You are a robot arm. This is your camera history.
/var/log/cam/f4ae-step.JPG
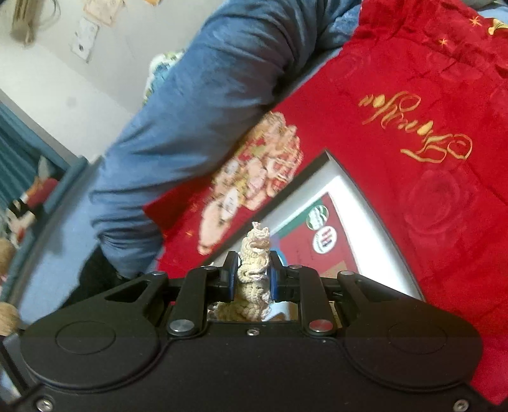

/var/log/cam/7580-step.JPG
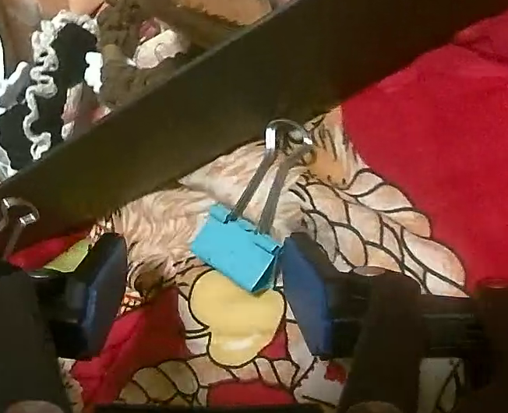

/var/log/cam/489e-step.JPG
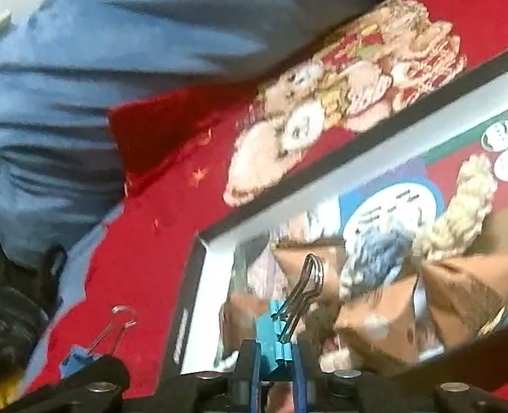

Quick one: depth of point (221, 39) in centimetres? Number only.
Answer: 64.2
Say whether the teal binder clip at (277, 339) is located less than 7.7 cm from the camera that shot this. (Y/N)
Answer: N
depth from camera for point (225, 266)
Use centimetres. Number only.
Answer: 41.8
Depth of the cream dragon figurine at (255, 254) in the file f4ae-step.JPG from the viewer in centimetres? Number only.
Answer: 12.4
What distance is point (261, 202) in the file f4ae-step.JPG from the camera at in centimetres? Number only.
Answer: 38.1
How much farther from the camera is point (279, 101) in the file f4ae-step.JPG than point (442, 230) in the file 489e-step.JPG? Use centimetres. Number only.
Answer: 35.0
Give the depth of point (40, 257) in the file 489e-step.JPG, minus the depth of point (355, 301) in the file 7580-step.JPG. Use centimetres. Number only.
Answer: 65.0
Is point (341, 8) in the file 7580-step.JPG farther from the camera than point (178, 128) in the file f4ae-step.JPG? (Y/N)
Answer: N
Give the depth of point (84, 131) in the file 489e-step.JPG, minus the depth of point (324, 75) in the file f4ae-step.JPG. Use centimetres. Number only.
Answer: 23.2
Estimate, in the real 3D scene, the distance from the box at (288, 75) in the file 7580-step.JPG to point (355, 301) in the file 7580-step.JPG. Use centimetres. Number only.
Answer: 7.6
